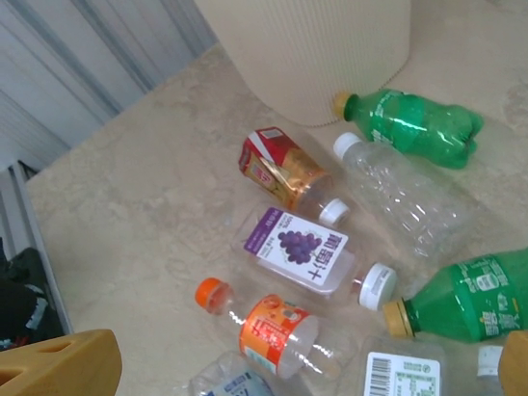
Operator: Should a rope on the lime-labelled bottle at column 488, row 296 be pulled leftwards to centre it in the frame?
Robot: yes
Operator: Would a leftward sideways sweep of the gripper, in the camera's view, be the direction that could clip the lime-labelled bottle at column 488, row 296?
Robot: no
